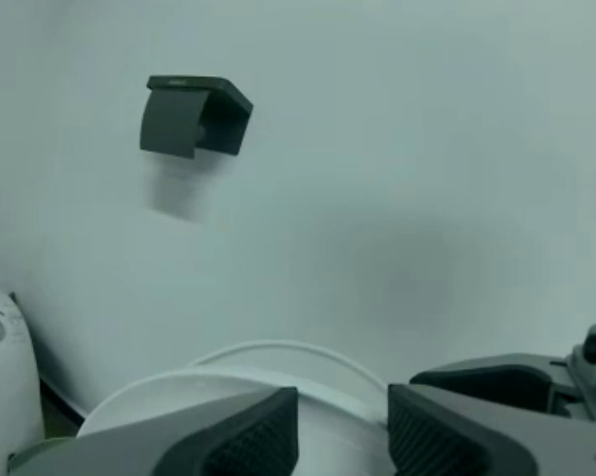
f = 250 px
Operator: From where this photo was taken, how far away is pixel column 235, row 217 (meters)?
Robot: roughly 0.477 metres
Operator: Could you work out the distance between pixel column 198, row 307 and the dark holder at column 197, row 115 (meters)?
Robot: roughly 0.360 metres
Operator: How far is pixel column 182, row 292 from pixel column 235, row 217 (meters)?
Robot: roughly 0.202 metres
